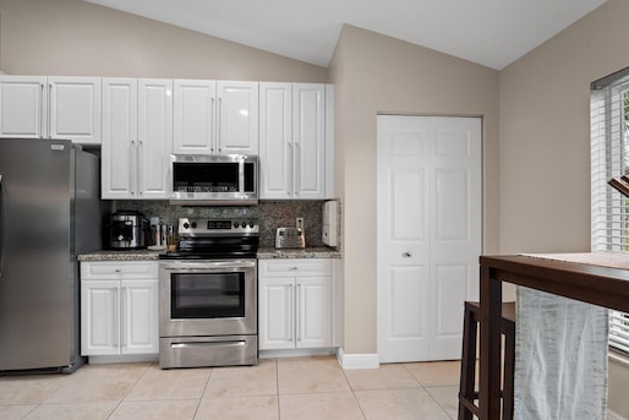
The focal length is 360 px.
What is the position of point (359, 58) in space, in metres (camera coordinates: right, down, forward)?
(0.36, -1.23, 3.02)

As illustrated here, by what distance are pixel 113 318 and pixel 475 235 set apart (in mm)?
3118

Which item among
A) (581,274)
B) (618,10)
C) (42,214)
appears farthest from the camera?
(42,214)

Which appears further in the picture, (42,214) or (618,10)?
(42,214)

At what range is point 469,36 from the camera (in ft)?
9.36

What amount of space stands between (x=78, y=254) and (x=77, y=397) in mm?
1088

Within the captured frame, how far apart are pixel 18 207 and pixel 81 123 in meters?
0.92

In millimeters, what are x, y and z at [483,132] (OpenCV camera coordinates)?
(1431, -646, 3168)

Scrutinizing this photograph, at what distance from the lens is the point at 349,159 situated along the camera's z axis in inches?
117

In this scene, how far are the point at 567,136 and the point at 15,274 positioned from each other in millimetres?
4017

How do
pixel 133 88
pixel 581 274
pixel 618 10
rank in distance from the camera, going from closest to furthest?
pixel 581 274
pixel 618 10
pixel 133 88

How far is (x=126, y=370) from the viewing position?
280cm

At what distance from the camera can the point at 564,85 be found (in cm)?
250

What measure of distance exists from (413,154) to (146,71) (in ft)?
8.63

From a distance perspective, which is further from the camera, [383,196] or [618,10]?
[383,196]

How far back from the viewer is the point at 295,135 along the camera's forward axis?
3.35 metres

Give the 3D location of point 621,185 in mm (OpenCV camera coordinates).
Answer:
(980, -75, 1206)

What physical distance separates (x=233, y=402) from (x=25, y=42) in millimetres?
3724

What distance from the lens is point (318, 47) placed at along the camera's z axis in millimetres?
3400

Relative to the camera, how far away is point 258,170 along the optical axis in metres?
3.26

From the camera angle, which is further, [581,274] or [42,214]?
[42,214]

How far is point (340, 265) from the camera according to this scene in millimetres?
3044

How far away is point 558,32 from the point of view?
2.56 m
